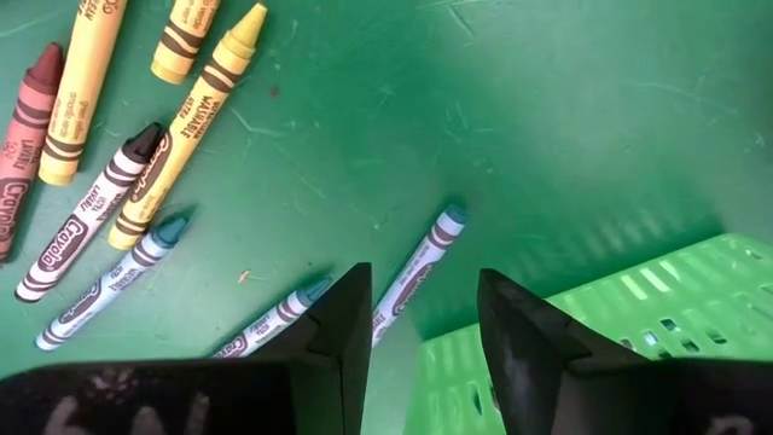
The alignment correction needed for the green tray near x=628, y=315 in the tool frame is 6.9 cm to the right and 1.9 cm down.
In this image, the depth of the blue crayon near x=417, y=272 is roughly 13.9 cm.
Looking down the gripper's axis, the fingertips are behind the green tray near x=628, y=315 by 1.4 cm.
